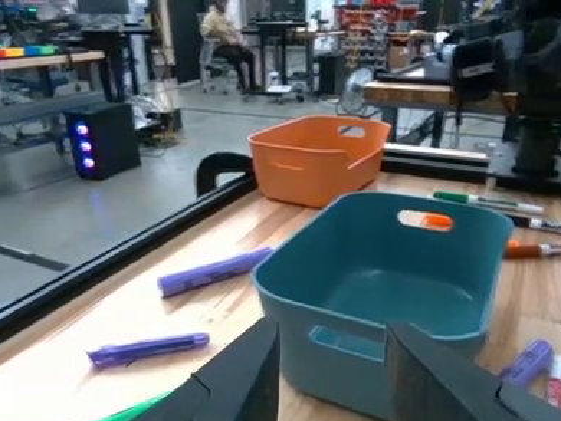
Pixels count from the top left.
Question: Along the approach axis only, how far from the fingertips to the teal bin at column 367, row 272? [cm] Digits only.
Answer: 31.3

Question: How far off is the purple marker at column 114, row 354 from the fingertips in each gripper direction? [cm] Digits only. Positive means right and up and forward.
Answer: -14.5, -12.3, 19.9

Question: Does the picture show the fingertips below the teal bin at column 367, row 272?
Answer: yes

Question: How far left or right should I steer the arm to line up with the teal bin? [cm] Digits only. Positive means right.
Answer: 5.4

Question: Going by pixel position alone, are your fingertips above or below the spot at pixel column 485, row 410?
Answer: above

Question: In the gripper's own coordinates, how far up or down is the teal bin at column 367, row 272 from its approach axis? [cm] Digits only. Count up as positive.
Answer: -10.3

